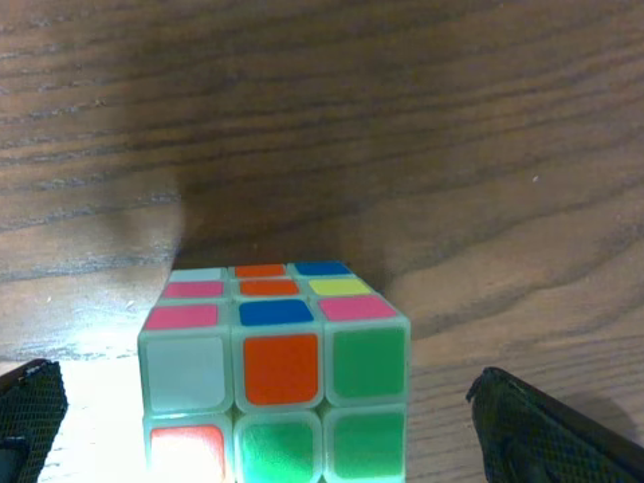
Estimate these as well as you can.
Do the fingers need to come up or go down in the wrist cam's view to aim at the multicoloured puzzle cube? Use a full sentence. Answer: To be aimed dead at the multicoloured puzzle cube, I should move in my camera view up.
